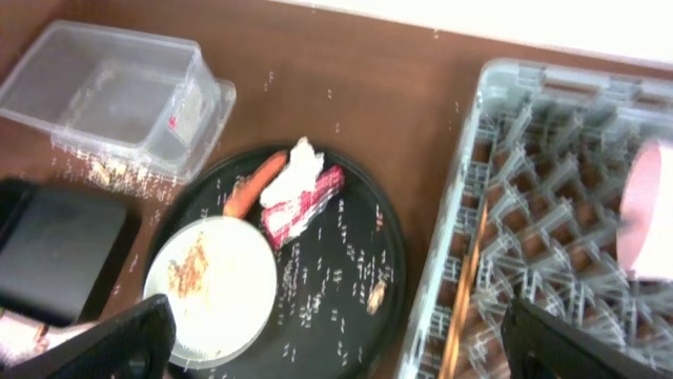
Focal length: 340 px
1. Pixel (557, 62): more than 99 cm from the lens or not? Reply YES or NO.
NO.
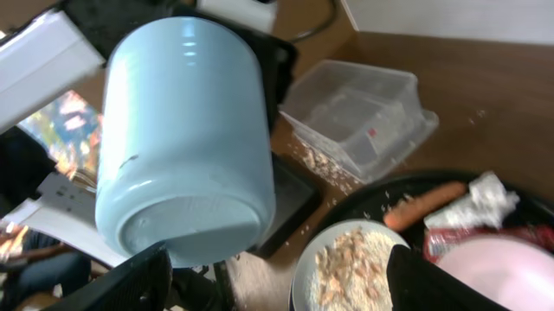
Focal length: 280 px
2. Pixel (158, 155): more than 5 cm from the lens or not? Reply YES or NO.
YES.
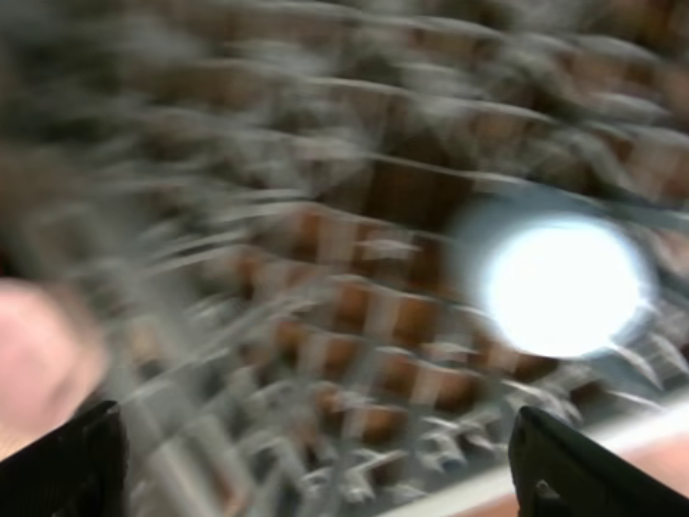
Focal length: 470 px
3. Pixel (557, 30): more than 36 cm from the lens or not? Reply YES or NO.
NO.
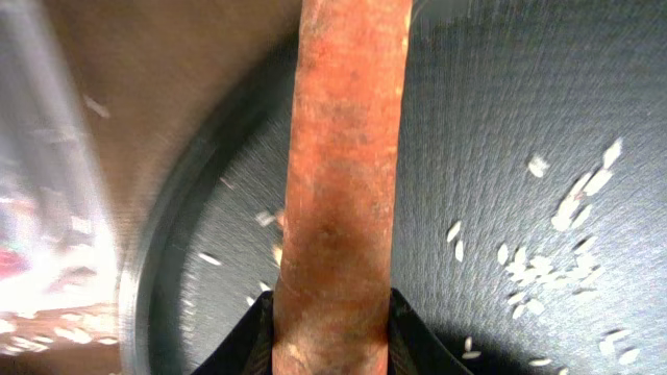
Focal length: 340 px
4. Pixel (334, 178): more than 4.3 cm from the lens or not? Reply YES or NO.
YES.
